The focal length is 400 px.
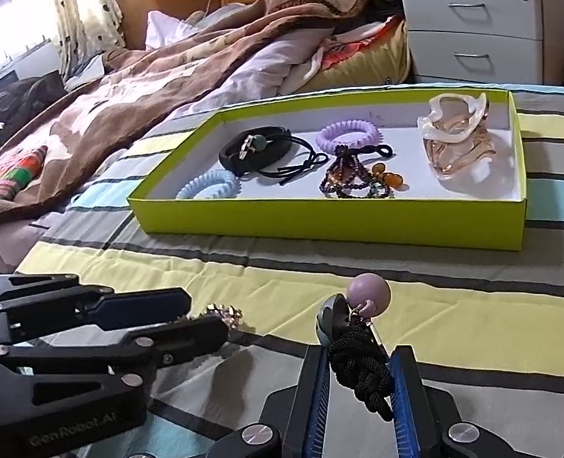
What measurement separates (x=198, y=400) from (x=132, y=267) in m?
0.136

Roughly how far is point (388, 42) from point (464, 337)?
1.030 m

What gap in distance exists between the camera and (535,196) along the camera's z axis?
0.670 ft

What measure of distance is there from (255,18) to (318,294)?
1.340 metres

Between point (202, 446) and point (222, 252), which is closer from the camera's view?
point (202, 446)

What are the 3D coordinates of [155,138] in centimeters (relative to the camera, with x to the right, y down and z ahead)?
(-17.2, -12.2, 50.3)

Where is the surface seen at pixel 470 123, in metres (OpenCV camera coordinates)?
(0.115, -0.069, 0.221)

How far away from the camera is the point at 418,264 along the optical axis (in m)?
0.195

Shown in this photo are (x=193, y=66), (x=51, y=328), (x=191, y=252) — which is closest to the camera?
(x=51, y=328)

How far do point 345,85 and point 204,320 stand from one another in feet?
2.917

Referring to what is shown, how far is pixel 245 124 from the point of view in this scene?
38.3cm

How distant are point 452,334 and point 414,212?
65mm

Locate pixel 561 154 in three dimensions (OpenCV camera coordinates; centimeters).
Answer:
(19.6, -5.8, 22.7)

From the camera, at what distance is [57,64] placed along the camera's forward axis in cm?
224.8

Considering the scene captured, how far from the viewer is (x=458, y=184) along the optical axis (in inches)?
9.15

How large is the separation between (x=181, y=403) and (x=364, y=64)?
0.975 meters

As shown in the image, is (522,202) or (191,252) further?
(191,252)

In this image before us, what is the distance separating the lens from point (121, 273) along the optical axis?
278mm

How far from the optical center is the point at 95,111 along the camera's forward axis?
3.243ft

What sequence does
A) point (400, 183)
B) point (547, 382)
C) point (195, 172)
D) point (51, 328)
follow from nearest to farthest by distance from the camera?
point (547, 382) → point (51, 328) → point (400, 183) → point (195, 172)

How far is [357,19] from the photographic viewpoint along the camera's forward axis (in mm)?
1038

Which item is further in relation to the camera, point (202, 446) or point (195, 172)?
point (195, 172)

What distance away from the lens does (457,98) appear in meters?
0.263
